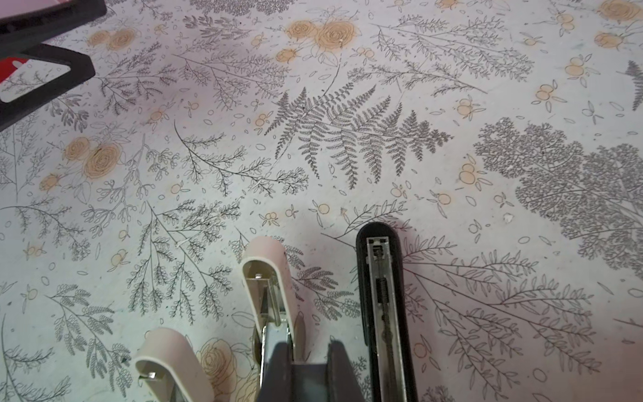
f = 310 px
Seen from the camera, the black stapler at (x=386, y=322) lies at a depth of seventeen centimetres.
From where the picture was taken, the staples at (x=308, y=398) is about eight centimetres away.
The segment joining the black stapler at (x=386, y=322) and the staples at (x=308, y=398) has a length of ten centimetres.
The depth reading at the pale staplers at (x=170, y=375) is sixteen centimetres.
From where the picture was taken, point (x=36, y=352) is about twenty-three centimetres away.
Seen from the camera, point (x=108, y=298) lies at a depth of twenty-four centimetres.
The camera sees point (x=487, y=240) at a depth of twenty-one centimetres.
